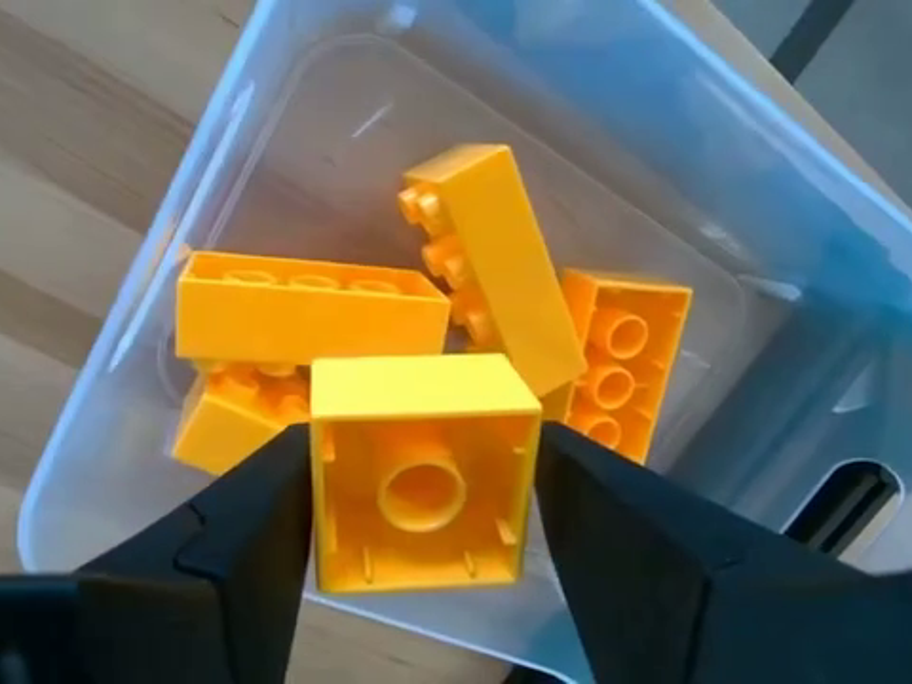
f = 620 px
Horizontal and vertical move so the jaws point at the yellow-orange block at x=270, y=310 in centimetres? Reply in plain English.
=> Move 3.4 cm to the left and 1.3 cm up to align with the yellow-orange block at x=270, y=310.
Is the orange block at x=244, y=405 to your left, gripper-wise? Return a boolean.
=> True
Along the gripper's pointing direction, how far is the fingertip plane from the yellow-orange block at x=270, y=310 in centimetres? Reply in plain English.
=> About 4.0 cm along the axis.
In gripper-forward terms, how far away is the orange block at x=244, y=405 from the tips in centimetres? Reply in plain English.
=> Still 4.1 cm.
